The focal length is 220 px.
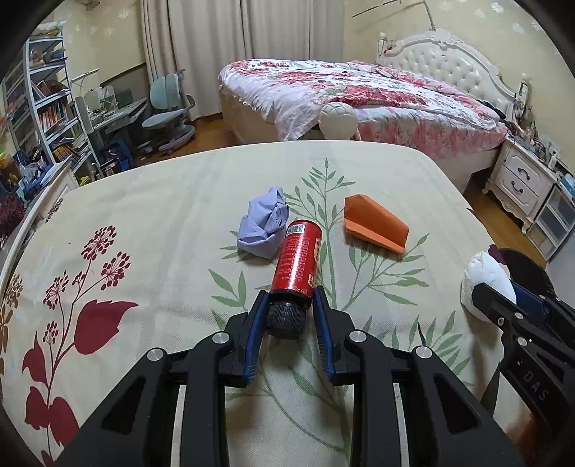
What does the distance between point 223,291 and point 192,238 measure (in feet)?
0.21

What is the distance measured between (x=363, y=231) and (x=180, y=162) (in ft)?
0.88

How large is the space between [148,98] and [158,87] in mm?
319

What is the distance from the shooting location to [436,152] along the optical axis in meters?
0.70

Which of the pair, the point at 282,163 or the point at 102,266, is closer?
the point at 102,266

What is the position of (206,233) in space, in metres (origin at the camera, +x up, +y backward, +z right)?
(0.007, -0.181, -0.071)

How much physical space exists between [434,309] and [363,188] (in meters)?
0.14

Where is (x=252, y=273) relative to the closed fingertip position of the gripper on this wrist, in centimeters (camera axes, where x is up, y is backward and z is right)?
(1.3, -2.2, -2.6)

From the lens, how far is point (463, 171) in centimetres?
92.6

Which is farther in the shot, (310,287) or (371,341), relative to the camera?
(310,287)

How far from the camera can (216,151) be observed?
29.0 cm

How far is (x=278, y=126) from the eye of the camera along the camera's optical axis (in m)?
0.54

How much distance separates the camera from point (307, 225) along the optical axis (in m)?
0.14

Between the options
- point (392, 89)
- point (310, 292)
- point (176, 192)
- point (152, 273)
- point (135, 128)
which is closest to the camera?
point (310, 292)

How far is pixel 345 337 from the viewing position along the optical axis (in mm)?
74

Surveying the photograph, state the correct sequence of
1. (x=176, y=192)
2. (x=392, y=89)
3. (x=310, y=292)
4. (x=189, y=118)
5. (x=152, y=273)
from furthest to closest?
(x=189, y=118), (x=392, y=89), (x=176, y=192), (x=152, y=273), (x=310, y=292)

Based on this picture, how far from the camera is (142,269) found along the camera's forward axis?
0.514 feet

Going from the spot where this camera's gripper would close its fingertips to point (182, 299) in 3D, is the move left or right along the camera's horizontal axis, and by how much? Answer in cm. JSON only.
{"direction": "left", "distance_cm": 7.5}

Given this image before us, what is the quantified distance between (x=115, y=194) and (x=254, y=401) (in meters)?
0.32

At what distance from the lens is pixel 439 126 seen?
0.60 metres

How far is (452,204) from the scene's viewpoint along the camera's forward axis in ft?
0.67

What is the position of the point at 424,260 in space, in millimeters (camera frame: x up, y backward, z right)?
(-15, -154, 110)

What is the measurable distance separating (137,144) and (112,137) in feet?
1.63

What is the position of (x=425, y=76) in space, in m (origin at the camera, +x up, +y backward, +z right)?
(1.713, -1.461, 1.418)

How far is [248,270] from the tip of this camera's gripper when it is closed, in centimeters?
4.0

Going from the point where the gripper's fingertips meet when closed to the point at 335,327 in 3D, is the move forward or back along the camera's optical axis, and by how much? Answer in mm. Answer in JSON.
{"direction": "back", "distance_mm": 49}
